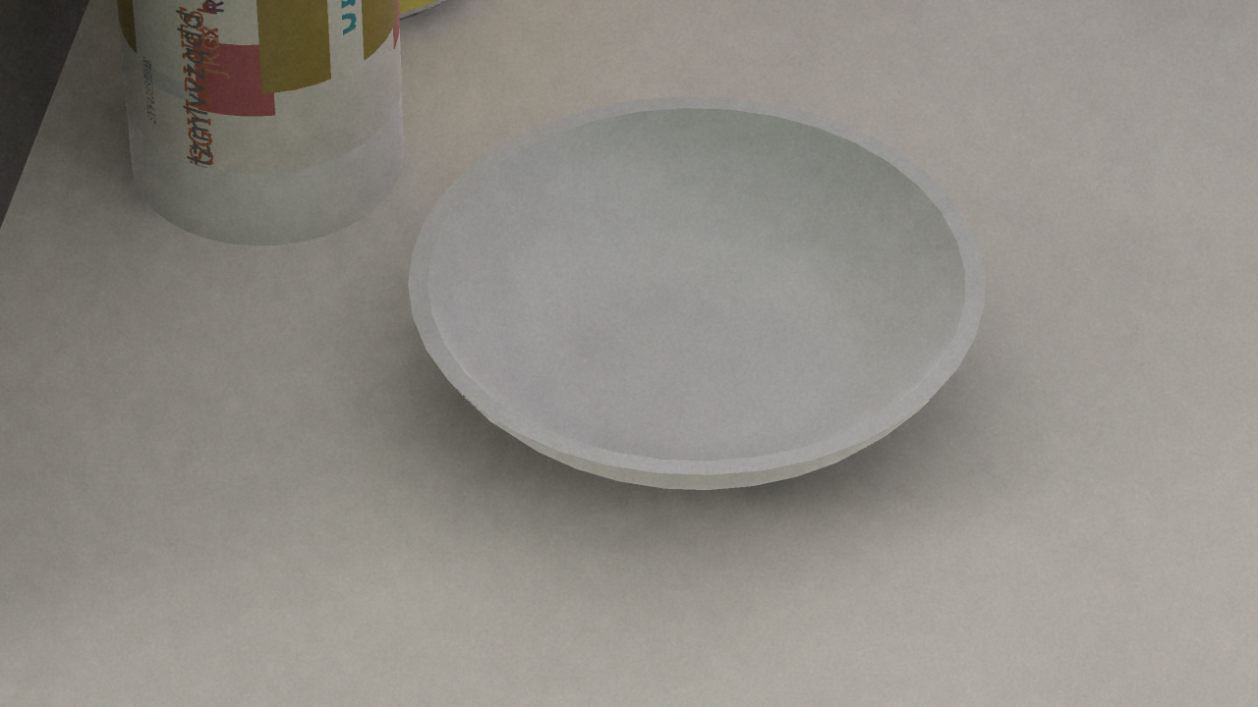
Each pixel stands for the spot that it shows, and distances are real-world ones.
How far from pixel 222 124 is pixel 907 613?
0.446 ft

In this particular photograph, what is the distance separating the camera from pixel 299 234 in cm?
80.9

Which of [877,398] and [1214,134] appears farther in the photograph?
[1214,134]

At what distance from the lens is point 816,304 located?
31.20 inches

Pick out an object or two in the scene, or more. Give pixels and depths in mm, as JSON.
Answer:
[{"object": "bowl", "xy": [697, 291], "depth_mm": 795}]

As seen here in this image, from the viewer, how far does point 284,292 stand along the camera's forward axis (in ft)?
2.627

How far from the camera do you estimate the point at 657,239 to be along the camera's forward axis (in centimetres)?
80.3

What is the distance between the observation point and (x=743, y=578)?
2.469 ft

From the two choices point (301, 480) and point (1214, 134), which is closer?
point (301, 480)

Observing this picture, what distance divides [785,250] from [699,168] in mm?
19

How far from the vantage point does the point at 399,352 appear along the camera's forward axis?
790 mm

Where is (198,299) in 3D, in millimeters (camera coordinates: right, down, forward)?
(-68, -8, 799)

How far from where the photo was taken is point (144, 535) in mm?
760

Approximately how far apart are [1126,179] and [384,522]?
5.59 inches

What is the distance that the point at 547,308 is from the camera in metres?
0.791

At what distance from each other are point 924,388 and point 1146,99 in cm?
10.3

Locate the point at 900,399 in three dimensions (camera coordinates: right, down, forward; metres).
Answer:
(0.041, 0.007, 0.762)
